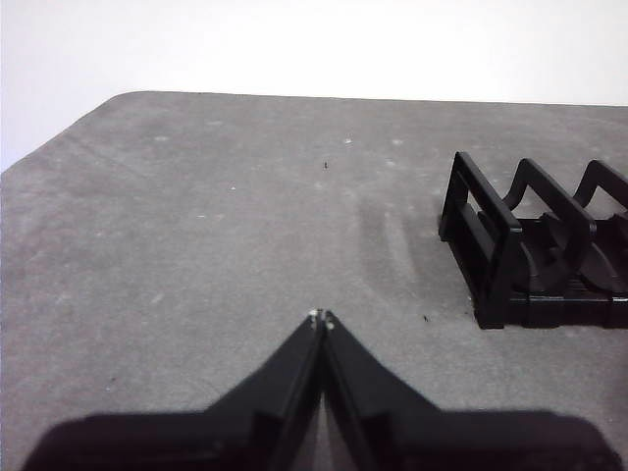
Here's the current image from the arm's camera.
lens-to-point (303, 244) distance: 37.8 centimeters
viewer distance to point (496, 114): 69.5 centimeters
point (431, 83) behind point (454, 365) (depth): 45.6 centimeters
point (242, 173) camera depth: 49.2 centimeters
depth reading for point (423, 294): 33.0 centimeters
